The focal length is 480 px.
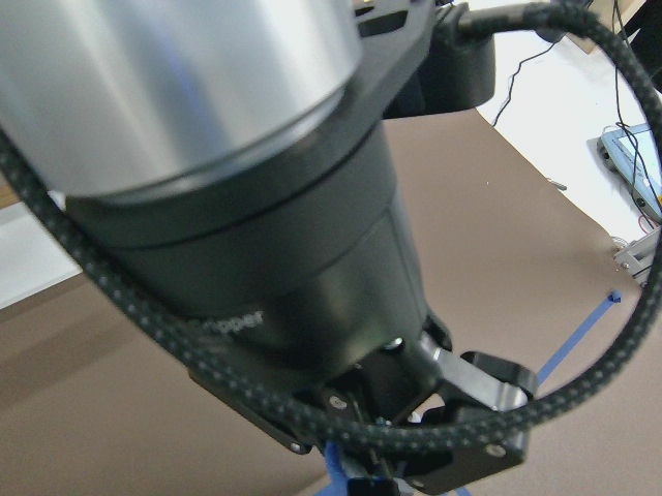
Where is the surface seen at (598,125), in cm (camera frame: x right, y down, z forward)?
(54.1, -24.6, 97.0)

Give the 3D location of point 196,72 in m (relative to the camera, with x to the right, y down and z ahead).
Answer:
(-0.022, -0.028, 0.078)

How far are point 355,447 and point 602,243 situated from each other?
627mm

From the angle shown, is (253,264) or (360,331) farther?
(360,331)

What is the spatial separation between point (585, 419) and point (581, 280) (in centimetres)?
17.4

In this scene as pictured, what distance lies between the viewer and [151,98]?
7.8 centimetres

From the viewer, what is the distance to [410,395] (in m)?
0.147

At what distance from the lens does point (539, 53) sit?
1057mm

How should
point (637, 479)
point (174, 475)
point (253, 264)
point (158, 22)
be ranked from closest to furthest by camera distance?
point (158, 22), point (253, 264), point (174, 475), point (637, 479)

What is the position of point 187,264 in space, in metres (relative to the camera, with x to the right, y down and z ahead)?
(-0.030, 0.004, 0.099)

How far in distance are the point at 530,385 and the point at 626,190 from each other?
88.7cm

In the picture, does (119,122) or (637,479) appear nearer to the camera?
(119,122)

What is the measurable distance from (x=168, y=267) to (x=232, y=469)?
331 millimetres

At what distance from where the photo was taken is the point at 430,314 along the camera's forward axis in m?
0.149

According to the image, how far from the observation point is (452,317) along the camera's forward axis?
1.673 feet

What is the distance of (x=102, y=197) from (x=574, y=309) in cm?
58.0

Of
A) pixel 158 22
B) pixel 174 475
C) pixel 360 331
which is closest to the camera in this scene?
pixel 158 22

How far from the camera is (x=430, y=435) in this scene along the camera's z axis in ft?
0.400

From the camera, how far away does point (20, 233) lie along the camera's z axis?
0.431m

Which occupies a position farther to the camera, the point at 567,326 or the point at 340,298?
the point at 567,326

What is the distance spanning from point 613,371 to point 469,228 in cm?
47.2

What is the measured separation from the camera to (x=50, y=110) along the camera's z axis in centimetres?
7.9

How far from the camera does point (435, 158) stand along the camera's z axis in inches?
24.86
